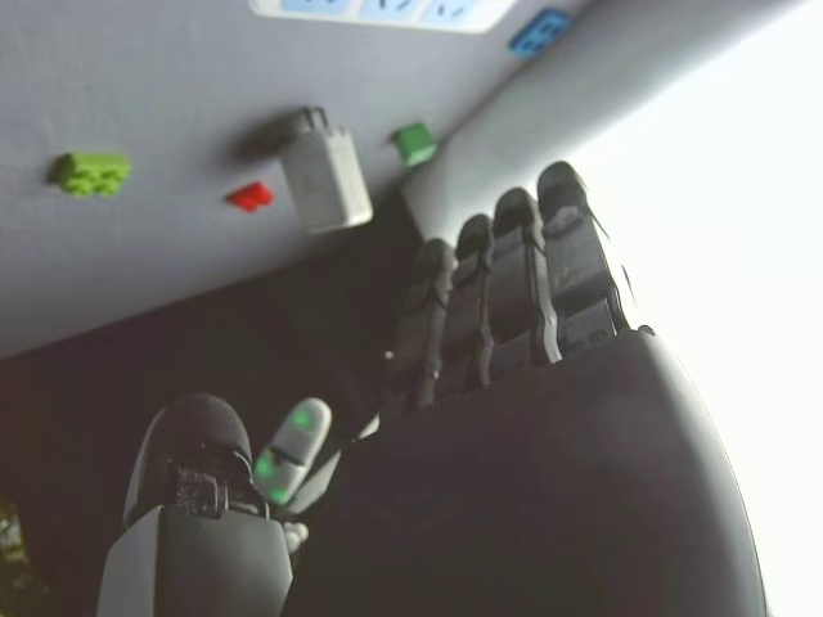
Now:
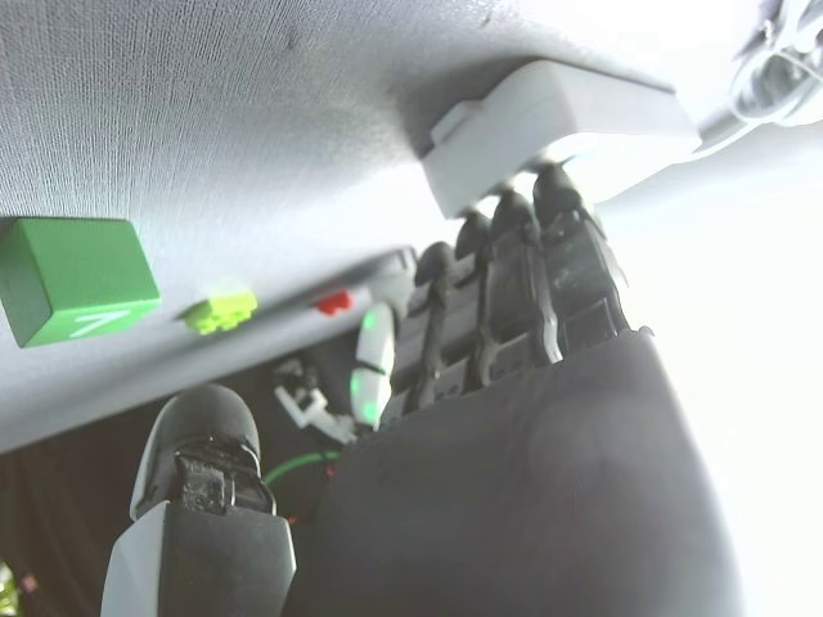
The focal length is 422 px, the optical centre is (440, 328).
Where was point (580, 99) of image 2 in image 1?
out of view
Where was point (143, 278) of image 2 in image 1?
out of view
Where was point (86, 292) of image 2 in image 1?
out of view
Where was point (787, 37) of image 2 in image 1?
out of view
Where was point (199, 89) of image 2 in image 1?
out of view
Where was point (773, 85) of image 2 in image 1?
out of view
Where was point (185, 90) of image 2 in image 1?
out of view
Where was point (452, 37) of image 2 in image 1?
out of view
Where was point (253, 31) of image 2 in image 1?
out of view
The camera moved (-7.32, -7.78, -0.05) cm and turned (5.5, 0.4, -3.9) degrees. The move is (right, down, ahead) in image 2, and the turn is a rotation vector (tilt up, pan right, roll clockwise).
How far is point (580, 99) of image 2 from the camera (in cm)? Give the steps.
Same point in image 1: out of view, so can't triangulate
Estimated depth ~ 16.1 cm
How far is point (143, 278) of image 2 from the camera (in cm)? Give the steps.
Same point in image 1: out of view, so can't triangulate
Estimated depth ~ 13.4 cm
